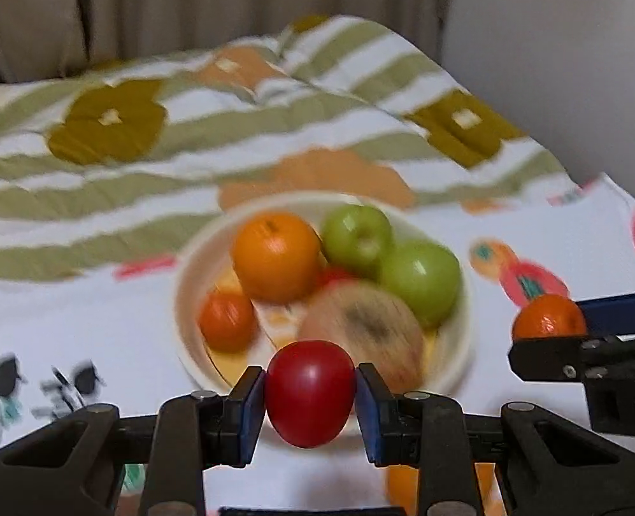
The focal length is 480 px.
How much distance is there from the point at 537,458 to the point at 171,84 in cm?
94.6

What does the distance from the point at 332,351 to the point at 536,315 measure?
103mm

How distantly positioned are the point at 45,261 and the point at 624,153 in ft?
3.61

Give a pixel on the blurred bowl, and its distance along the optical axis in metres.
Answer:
[459,357], 0.269 metres

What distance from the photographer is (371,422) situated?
118 millimetres

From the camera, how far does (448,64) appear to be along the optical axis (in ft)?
4.50

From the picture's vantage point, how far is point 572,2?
0.83m

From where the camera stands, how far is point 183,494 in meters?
0.07

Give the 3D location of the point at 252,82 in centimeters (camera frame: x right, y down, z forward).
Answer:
(-14.5, -39.4, 101.0)

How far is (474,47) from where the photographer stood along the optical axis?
122.1cm

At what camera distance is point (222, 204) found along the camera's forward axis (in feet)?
2.29

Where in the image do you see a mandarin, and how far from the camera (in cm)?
(548, 318), 18.9 cm

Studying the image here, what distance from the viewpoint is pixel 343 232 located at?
1.063 ft

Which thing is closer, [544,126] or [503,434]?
[503,434]

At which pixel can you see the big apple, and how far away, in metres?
(370, 331), 0.240 metres

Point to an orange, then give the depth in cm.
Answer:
(405, 487), 21.2 cm

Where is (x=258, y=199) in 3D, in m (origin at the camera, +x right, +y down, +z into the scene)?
(-0.089, -0.088, 0.709)

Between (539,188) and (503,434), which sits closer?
(503,434)

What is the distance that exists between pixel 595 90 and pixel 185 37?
3.491 feet

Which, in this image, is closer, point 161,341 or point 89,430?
point 89,430

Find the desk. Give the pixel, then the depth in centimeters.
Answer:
(77, 331), 31.4 centimeters

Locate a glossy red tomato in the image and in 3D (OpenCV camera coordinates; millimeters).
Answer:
(311, 393), at (-2, 40, 137)

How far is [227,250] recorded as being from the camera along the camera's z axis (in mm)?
350
